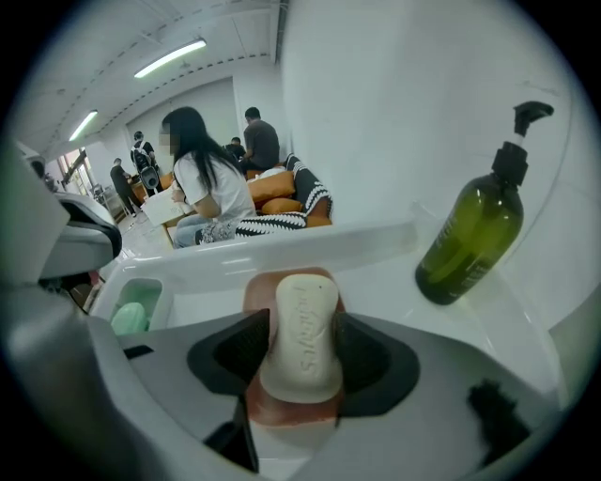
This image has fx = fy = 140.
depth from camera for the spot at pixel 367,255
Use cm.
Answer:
16.1 centimetres
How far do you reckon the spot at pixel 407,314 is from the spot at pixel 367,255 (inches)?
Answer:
3.1 inches
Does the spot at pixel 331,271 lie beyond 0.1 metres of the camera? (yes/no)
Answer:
yes
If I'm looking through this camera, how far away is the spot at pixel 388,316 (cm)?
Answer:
11.4 centimetres
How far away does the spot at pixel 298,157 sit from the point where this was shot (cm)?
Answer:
145.0 centimetres
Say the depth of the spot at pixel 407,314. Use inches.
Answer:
4.4 inches
